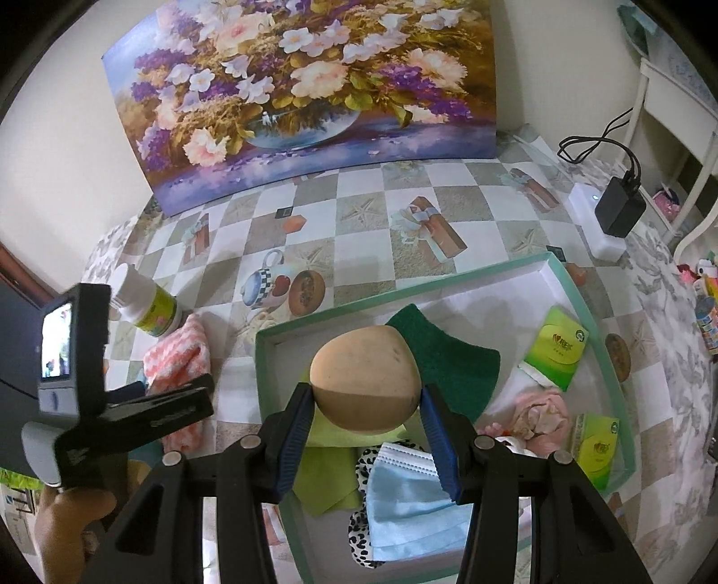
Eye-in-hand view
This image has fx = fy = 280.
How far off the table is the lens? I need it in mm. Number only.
223
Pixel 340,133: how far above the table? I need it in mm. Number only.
51
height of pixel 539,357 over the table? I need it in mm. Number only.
24
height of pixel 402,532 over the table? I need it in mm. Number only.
66
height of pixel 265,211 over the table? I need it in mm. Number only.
0
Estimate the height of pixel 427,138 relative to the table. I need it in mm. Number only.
28
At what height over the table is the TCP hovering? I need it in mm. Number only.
92
